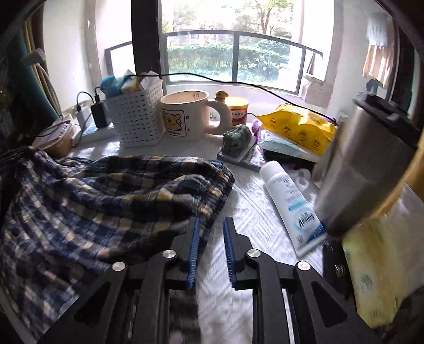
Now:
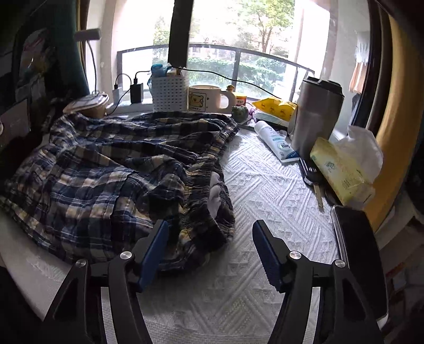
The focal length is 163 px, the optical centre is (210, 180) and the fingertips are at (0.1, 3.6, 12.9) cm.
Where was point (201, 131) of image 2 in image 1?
[162, 217]
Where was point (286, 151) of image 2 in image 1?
[307, 231]
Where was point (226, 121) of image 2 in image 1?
[210, 175]
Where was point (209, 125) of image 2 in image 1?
[175, 205]
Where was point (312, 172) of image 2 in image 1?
[339, 275]
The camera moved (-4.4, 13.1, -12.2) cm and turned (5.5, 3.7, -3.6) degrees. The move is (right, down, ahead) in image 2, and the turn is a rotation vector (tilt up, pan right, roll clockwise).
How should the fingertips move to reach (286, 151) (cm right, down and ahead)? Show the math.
In image 1: (307, 231)
Lens distortion: too large to triangulate
Depth by eye ≈ 27.5 cm
Right of the camera ≈ 13.9 cm
Down from the camera ≈ -5.4 cm
Offset = (right, down, depth) - fingertips = (13.9, -5.4, 27.5) - (0.1, 3.6, 12.9) = (13.8, -9.0, 14.6) cm
Would closing now pinch that exact spot? no
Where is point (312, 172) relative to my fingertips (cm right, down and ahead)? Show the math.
In image 1: (339, 275)
Lens distortion: too large to triangulate
Depth by eye ≈ 22.5 cm
Right of the camera ≈ 16.3 cm
Down from the camera ≈ -1.2 cm
Offset = (right, down, depth) - fingertips = (16.3, -1.2, 22.5) - (0.1, 3.6, 12.9) = (16.2, -4.8, 9.6) cm
Would closing now pinch that exact spot? no
